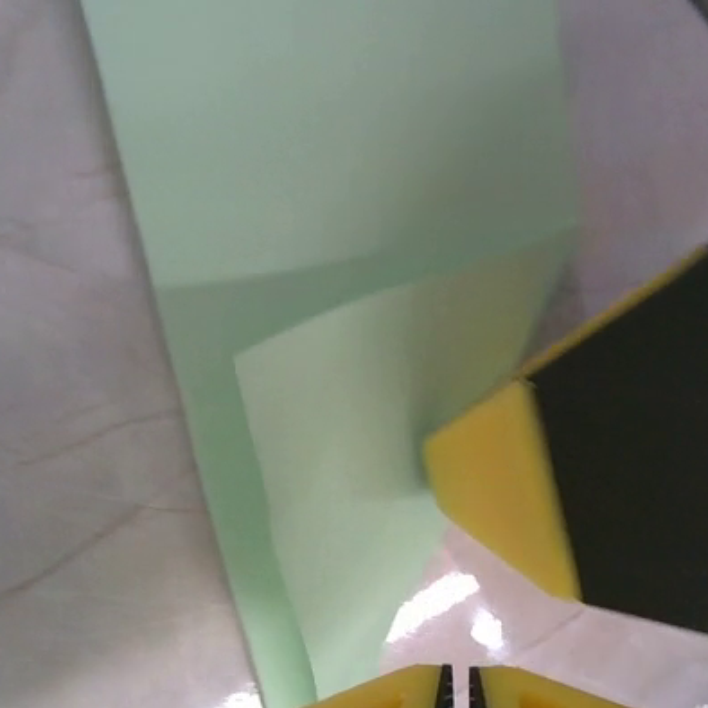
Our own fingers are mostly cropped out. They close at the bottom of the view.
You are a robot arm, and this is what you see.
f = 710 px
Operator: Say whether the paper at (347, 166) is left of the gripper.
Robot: yes
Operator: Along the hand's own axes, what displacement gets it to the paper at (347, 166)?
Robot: 2.2 centimetres left, 5.9 centimetres up, 8.1 centimetres forward
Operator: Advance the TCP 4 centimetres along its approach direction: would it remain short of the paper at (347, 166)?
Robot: yes
